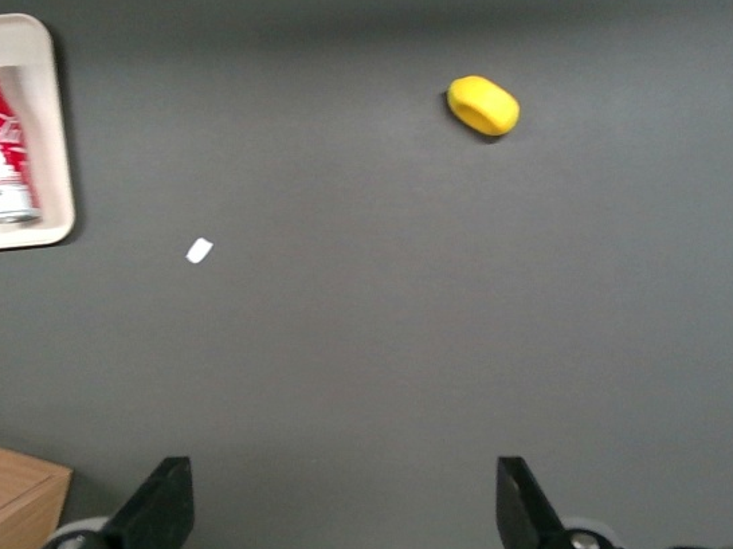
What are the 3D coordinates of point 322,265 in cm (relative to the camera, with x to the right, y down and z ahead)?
(-5.2, -1.1, 62.6)

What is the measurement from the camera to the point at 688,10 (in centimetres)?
61.4

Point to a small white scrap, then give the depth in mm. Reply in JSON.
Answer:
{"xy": [200, 250], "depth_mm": 626}

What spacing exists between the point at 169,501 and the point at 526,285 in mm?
559

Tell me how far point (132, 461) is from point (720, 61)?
0.86 meters

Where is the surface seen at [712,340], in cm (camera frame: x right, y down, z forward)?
(42.7, 8.1, 62.7)

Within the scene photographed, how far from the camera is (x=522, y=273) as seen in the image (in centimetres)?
62.5

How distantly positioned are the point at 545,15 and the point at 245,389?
0.58m

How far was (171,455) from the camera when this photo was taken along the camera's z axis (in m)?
0.63

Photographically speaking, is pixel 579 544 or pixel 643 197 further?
pixel 643 197

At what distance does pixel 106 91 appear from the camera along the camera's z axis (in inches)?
24.48

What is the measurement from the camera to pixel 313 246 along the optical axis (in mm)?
625

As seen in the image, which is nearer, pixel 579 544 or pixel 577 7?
pixel 579 544

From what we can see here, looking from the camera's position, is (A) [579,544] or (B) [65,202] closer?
(A) [579,544]

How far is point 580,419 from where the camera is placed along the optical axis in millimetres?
630

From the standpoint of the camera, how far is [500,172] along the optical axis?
62.1cm

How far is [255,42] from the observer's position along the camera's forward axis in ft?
2.03

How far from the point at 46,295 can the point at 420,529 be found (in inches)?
21.40
